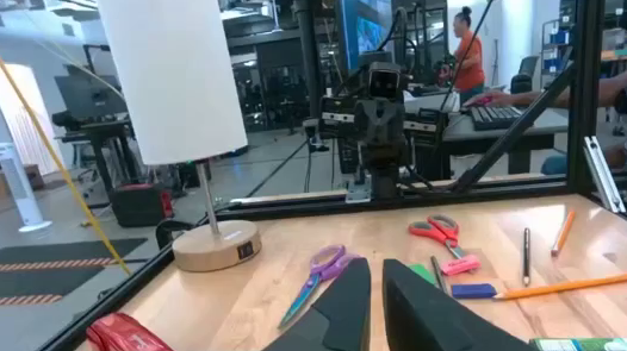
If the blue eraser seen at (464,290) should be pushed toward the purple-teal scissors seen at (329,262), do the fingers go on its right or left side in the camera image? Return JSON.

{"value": "right"}

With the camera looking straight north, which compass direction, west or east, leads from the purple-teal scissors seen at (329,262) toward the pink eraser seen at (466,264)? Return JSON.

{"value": "east"}

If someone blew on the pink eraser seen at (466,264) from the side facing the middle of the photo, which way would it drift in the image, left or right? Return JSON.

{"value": "right"}

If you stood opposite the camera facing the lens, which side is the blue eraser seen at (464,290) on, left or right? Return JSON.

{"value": "left"}

